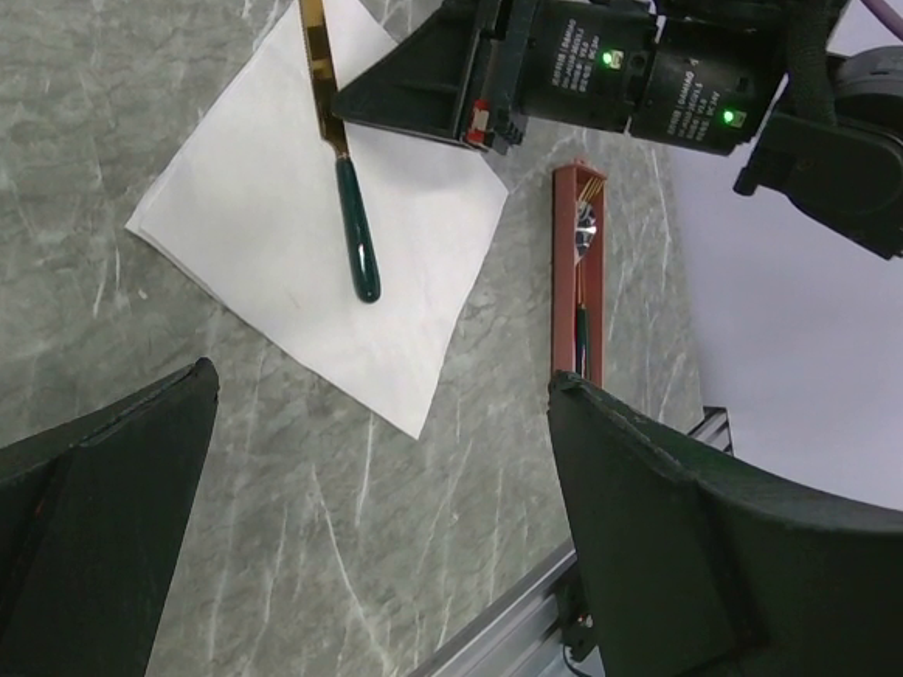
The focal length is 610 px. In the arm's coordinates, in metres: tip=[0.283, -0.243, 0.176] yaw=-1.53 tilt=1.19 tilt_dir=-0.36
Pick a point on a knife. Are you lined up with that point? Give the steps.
Knife: at (311, 2)
Going straight down, the gripper lands at: (131, 383)
Offset right in the picture ≈ 0.076 m
Offset up in the picture ≈ 0.213 m
Picture right, in the arm's axes = (cos(yaw), sin(yaw)) = (cos(-1.53), sin(-1.53)) = (0.041, -0.999)
Picture up, in the arm's axes = (-sin(yaw), cos(yaw)) = (0.999, 0.041)
Move = offset right * picture right + offset up * picture up = 0.076 * (0.041, -0.999) + 0.213 * (0.999, 0.041) = (0.216, -0.067) m
New position = tip + move = (0.283, -0.243) + (0.216, -0.067) = (0.499, -0.310) m
Distance to move = sqrt(0.216^2 + (-0.067)^2) = 0.226 m
Lined up (within 0.02 m)? 0.226 >= 0.02, so no
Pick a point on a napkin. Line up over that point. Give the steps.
Napkin: at (242, 210)
Going straight down, the gripper lands at: (131, 383)
Offset right in the picture ≈ 0.047 m
Offset up in the picture ≈ 0.088 m
Picture right, in the arm's axes = (cos(yaw), sin(yaw)) = (cos(-1.53), sin(-1.53)) = (0.041, -0.999)
Picture up, in the arm's axes = (-sin(yaw), cos(yaw)) = (0.999, 0.041)
Move = offset right * picture right + offset up * picture up = 0.047 * (0.041, -0.999) + 0.088 * (0.999, 0.041) = (0.090, -0.043) m
New position = tip + move = (0.283, -0.243) + (0.090, -0.043) = (0.373, -0.286) m
Distance to move = sqrt(0.090^2 + (-0.043)^2) = 0.100 m
Lined up already (within 0.02 m)? 0.100 >= 0.02, so no
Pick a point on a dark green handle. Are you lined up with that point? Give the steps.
Dark green handle: at (352, 207)
Going straight down, the gripper lands at: (131, 383)
Offset right in the picture ≈ 0.108 m
Offset up in the picture ≈ 0.102 m
Picture right, in the arm's axes = (cos(yaw), sin(yaw)) = (cos(-1.53), sin(-1.53)) = (0.041, -0.999)
Picture up, in the arm's axes = (-sin(yaw), cos(yaw)) = (0.999, 0.041)
Move = offset right * picture right + offset up * picture up = 0.108 * (0.041, -0.999) + 0.102 * (0.999, 0.041) = (0.106, -0.104) m
New position = tip + move = (0.283, -0.243) + (0.106, -0.104) = (0.389, -0.347) m
Distance to move = sqrt(0.106^2 + (-0.104)^2) = 0.148 m
Lined up (within 0.02 m)? 0.148 >= 0.02, so no
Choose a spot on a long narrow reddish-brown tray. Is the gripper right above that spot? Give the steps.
Long narrow reddish-brown tray: at (570, 179)
Going straight down, the gripper lands at: (131, 383)
Offset right in the picture ≈ 0.318 m
Offset up in the picture ≈ 0.171 m
Picture right, in the arm's axes = (cos(yaw), sin(yaw)) = (cos(-1.53), sin(-1.53)) = (0.041, -0.999)
Picture up, in the arm's axes = (-sin(yaw), cos(yaw)) = (0.999, 0.041)
Move = offset right * picture right + offset up * picture up = 0.318 * (0.041, -0.999) + 0.171 * (0.999, 0.041) = (0.184, -0.311) m
New position = tip + move = (0.283, -0.243) + (0.184, -0.311) = (0.467, -0.554) m
Distance to move = sqrt(0.184^2 + (-0.311)^2) = 0.361 m
Lined up (within 0.02 m)? 0.361 >= 0.02, so no
